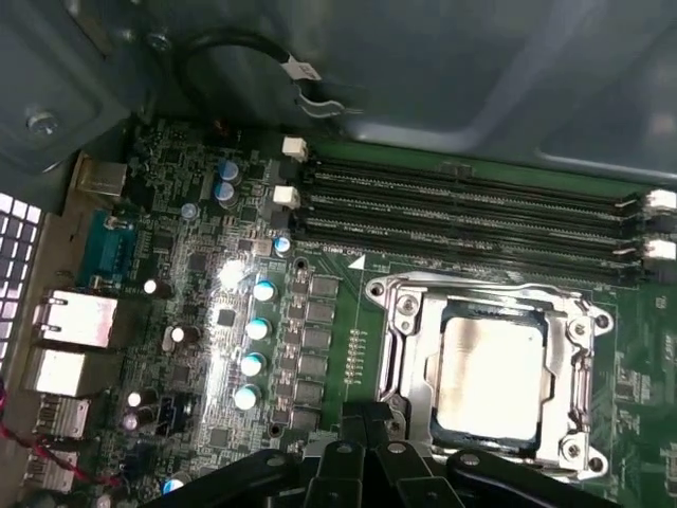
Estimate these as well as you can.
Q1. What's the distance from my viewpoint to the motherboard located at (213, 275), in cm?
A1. 17.5

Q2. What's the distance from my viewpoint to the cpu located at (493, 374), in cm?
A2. 16.3

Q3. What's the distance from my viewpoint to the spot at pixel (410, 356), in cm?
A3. 16.6

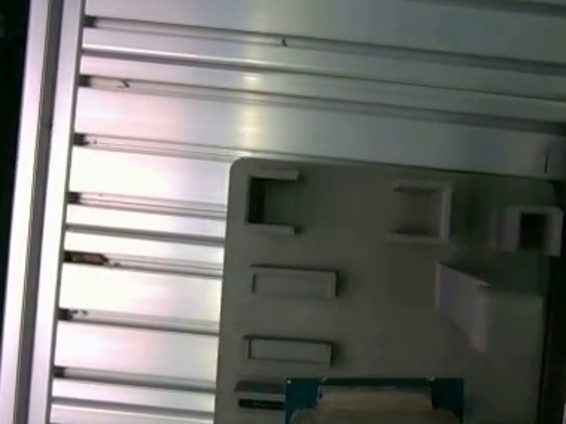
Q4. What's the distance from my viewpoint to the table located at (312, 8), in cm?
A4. 39.9

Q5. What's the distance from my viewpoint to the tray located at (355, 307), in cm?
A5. 38.9

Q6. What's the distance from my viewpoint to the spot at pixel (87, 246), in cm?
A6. 41.2

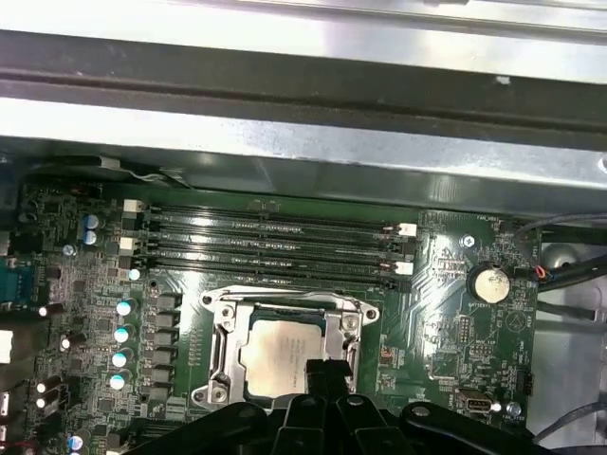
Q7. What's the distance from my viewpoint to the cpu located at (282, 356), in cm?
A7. 21.1

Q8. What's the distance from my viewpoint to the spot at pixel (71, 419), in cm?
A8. 21.8

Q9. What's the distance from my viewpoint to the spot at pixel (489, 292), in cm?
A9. 21.3

